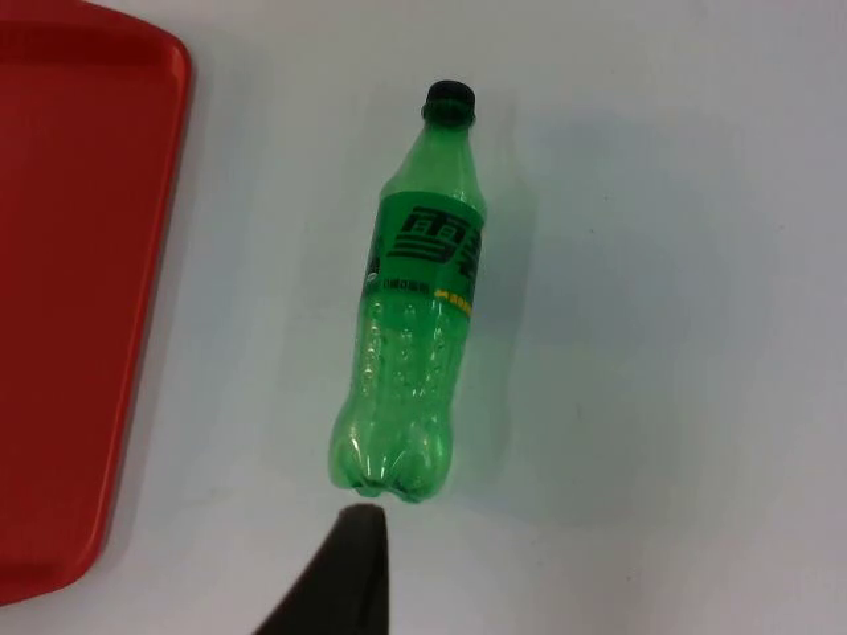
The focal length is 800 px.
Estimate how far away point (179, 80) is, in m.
0.528
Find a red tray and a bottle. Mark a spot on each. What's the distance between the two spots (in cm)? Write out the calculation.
Red tray: pixel (95, 80), depth ≈ 53.8 cm
Bottle: pixel (392, 435), depth ≈ 39.5 cm
Difference across the image ≈ 29.7 cm
Depth difference = 53.8 − 39.5 = 14.3 cm
Total distance = √(difference across the image² + depth difference²) = √(29.7² + 14.3²) = 33.0 cm
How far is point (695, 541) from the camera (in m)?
0.419
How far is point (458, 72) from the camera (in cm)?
52.6
